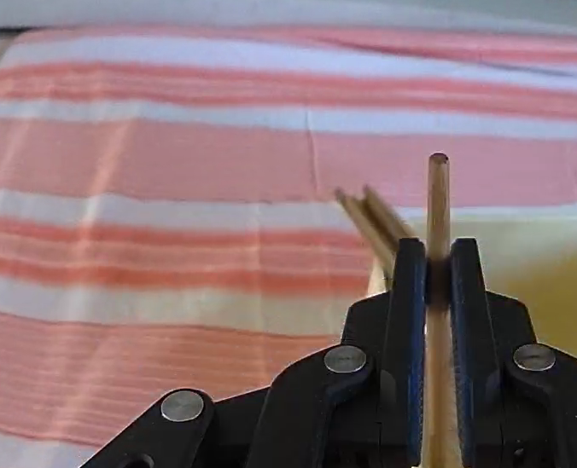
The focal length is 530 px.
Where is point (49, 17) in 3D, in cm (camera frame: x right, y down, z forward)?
(-27.7, -21.3, 50.4)

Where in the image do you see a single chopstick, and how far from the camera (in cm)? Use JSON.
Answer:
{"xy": [439, 205], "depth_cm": 13.2}

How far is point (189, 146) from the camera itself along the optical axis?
1.377ft

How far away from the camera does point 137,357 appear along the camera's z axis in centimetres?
30.8

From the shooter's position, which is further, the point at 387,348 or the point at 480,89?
the point at 480,89

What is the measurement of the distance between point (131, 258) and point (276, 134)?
0.532ft

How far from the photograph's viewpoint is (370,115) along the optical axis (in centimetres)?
45.0

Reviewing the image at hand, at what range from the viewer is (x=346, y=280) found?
0.347 metres

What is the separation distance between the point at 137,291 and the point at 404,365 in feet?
0.922

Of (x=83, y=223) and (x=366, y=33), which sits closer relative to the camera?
(x=83, y=223)

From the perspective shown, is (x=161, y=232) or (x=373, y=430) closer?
(x=373, y=430)

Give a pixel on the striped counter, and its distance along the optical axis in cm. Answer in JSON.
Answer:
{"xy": [181, 153], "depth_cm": 41.6}

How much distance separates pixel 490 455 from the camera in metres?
0.068

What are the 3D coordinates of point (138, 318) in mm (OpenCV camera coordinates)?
(-96, 56, 324)

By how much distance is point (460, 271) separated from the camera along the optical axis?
0.102 meters

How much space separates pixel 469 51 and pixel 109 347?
16.69 inches

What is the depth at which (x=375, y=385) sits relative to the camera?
81 millimetres

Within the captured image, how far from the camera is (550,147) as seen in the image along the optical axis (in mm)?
432

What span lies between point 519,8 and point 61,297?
1.739 feet
